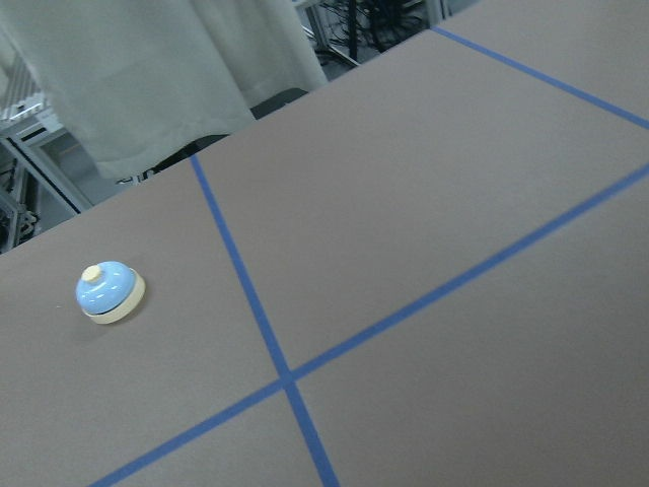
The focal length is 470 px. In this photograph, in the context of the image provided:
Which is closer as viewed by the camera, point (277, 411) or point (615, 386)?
point (615, 386)

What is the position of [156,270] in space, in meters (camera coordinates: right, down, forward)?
(-0.185, 0.028, 0.518)

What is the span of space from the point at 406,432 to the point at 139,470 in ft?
0.680

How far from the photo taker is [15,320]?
535 mm

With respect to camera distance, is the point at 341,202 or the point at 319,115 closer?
the point at 341,202

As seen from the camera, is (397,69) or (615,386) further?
(397,69)

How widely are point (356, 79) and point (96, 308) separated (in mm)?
444

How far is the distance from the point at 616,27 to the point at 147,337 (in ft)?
2.048

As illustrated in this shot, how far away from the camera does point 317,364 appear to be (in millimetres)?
372

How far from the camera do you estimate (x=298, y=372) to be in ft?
1.223

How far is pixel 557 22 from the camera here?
59.5cm

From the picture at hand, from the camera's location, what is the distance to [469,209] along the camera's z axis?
432 mm

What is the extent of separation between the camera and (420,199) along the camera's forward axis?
46.1 cm

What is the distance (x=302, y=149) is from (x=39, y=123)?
83.4 cm

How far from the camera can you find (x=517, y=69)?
55.5 cm

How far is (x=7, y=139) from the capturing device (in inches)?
43.01

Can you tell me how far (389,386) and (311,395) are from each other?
6.0 cm

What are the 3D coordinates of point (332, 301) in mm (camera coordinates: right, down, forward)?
(7, 49, 410)

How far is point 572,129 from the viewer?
0.459 m

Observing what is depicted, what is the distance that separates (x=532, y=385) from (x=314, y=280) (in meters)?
0.200

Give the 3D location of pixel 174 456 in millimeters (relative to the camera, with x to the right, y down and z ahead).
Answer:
(-114, 161, 359)

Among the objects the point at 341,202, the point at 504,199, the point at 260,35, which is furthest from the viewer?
the point at 260,35

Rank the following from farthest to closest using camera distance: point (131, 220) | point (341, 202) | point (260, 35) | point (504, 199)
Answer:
point (260, 35)
point (131, 220)
point (341, 202)
point (504, 199)
